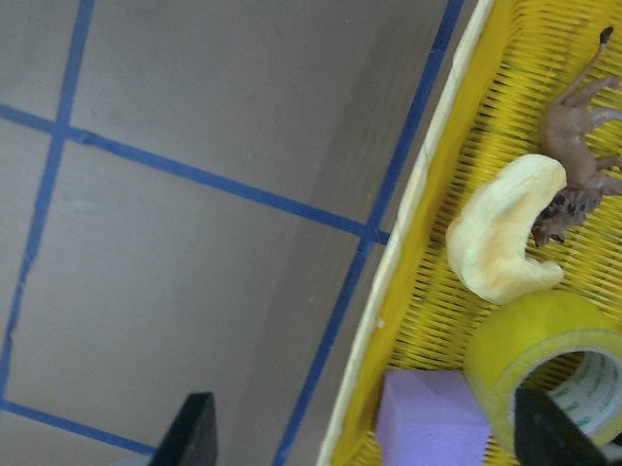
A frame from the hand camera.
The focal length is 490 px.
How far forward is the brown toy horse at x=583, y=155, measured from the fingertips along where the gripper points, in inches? ~6.5 inches
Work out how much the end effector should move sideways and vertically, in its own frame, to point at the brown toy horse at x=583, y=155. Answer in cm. right by 15.1 centimetres, up by 8.6 centimetres
